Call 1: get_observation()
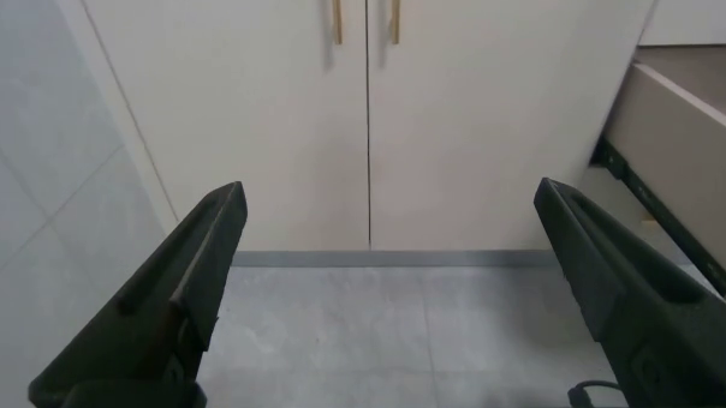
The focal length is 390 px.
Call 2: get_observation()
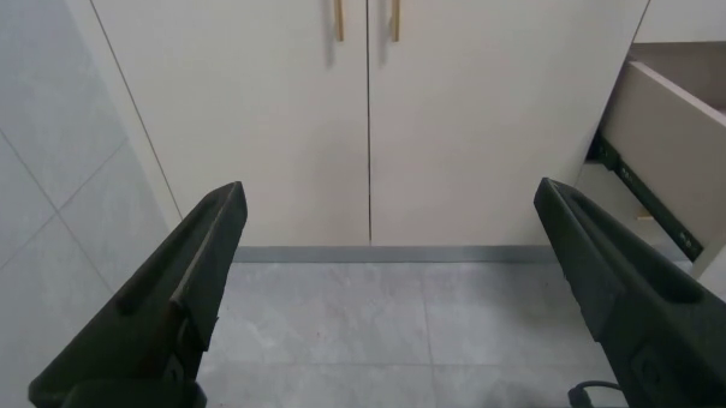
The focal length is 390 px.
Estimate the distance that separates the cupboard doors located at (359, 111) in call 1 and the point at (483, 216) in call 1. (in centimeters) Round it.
35 centimeters
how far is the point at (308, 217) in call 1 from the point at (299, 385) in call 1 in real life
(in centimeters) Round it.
33 centimeters
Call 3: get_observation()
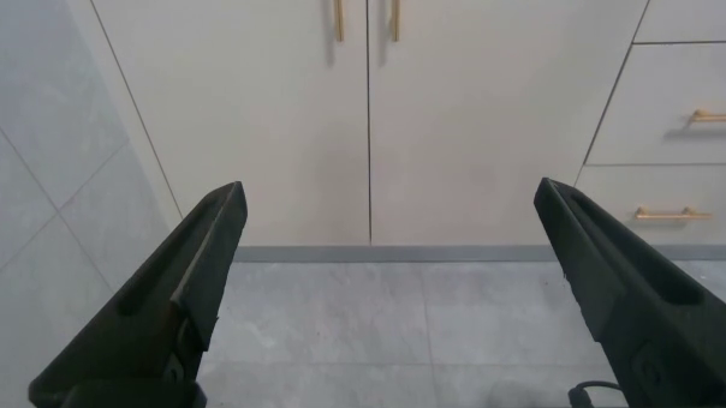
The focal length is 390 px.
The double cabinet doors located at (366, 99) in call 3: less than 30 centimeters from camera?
no
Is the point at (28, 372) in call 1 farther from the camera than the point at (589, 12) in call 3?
no
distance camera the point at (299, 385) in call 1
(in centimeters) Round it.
75 centimeters
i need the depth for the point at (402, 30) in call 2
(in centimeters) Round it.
60 centimeters
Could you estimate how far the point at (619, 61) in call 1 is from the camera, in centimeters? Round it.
60 centimeters
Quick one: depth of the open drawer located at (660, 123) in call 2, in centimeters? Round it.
56 centimeters
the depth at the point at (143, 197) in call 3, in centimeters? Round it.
74 centimeters
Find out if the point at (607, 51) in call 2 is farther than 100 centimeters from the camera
no
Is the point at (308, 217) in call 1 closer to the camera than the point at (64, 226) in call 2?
no
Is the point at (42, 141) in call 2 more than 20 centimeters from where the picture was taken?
yes
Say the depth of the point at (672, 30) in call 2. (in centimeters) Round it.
59 centimeters
